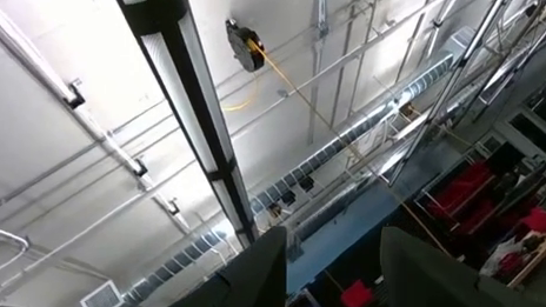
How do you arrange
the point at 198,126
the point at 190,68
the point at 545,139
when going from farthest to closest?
the point at 545,139 → the point at 198,126 → the point at 190,68

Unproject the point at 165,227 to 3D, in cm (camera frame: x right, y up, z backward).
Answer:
(-110.3, -76.7, -395.8)

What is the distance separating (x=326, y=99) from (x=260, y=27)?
4.761 ft

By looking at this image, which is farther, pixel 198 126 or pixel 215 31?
pixel 215 31

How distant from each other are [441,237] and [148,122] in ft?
11.935

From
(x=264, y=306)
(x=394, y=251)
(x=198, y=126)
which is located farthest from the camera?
(x=198, y=126)

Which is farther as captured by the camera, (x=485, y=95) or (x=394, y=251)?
(x=485, y=95)

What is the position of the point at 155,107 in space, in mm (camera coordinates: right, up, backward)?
(-822, 320, -2768)

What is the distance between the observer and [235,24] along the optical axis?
2.678 m

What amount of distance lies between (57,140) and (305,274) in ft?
11.403

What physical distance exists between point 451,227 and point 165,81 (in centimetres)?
409.8

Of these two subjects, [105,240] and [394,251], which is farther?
[105,240]

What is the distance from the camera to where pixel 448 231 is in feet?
14.668

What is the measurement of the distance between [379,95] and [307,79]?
1555 millimetres

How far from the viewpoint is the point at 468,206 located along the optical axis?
4.533 meters

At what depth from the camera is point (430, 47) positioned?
4.765m

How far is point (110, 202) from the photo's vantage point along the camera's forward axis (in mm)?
3195

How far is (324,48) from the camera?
353.1cm

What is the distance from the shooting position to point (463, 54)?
459.7 cm

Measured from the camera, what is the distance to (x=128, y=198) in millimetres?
3306

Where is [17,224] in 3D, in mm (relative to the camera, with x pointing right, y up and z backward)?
(-1787, -497, -2732)

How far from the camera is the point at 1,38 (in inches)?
73.59

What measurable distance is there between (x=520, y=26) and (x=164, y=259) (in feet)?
17.660
